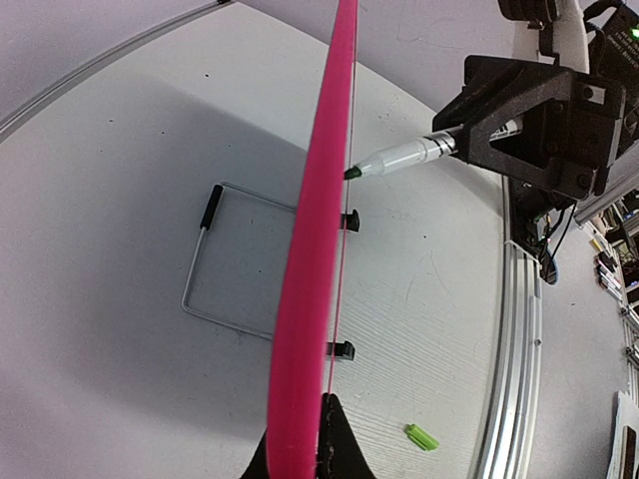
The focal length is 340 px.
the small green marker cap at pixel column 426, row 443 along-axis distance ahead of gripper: 0.115 metres.
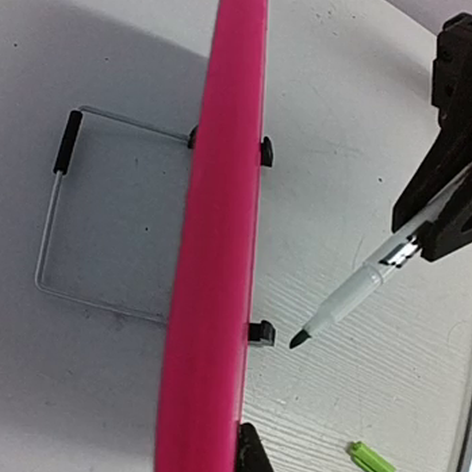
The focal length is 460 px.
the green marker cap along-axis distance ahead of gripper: 0.125 metres.
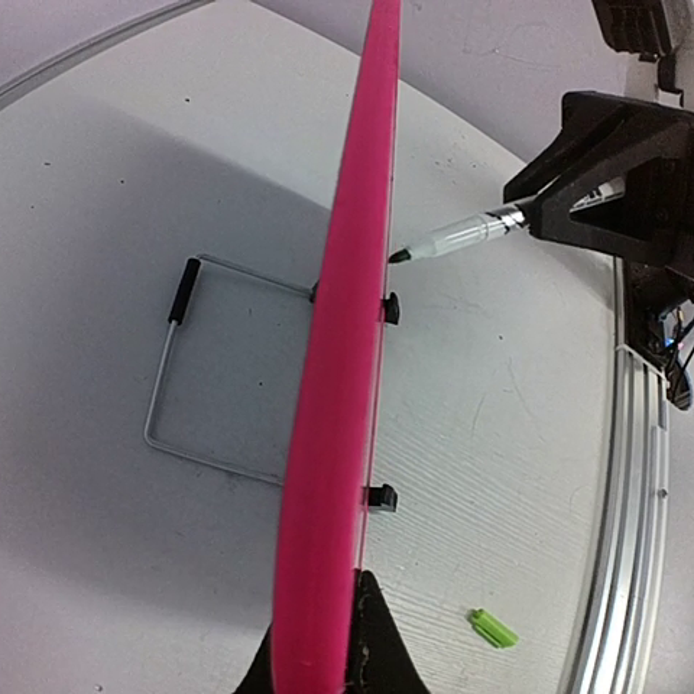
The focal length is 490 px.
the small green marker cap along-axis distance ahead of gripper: 0.118 metres.
